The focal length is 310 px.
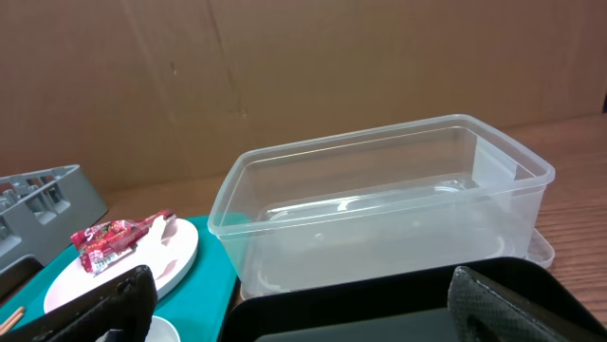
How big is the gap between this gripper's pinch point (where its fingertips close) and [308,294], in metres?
0.198

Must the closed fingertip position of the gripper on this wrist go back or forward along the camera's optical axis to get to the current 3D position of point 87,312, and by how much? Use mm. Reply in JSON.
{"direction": "back", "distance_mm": 28}

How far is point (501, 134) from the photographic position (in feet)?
1.112

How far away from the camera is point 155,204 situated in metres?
0.598

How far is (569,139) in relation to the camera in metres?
0.510

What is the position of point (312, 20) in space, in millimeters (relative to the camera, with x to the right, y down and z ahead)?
(20, -255, 524)

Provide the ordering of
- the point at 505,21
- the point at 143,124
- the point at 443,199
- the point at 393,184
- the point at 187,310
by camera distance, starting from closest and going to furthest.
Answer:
the point at 443,199, the point at 187,310, the point at 393,184, the point at 505,21, the point at 143,124

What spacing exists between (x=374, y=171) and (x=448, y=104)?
244mm

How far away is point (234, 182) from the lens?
37.7cm

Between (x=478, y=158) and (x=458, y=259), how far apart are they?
144mm

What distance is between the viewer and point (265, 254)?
0.971 feet

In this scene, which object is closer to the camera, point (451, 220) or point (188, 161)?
point (451, 220)

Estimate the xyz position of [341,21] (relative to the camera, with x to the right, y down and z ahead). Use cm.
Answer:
(7.0, -25.3, 52.2)

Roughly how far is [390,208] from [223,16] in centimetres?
45.0

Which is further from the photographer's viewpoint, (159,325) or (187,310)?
(187,310)

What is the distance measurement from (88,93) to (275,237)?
0.550 m

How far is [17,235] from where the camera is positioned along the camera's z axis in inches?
17.55

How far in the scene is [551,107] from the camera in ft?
1.868

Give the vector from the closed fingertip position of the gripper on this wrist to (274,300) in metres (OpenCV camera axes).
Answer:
(-0.024, 0.084, 0.185)

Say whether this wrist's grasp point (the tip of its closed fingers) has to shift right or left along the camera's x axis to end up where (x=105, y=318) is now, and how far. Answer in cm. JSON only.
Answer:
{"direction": "left", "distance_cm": 4.6}

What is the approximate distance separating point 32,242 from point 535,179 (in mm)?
647

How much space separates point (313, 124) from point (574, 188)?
1.338 ft

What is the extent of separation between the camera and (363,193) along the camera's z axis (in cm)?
46.4

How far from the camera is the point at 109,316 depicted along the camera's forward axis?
7.4 centimetres

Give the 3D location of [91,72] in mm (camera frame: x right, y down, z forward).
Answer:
(-400, -185, 582)

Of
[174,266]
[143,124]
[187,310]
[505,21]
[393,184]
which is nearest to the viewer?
[187,310]

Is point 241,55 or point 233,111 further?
point 233,111
